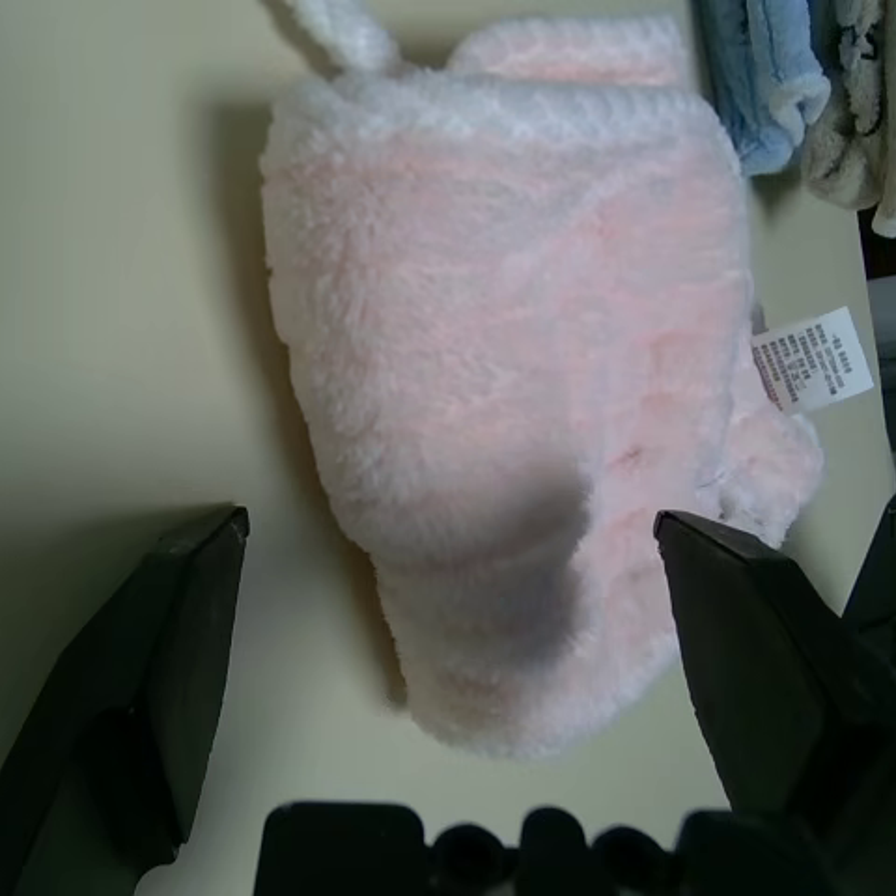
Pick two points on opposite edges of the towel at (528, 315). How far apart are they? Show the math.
True size: about 13.9 cm
Opposite edges: (454, 51), (636, 698)
Size in pixels = sqrt((636 - 454)^2 + (698 - 51)^2) = 672 px
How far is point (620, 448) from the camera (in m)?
0.16
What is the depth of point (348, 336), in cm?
11.9
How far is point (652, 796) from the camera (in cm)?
25.6
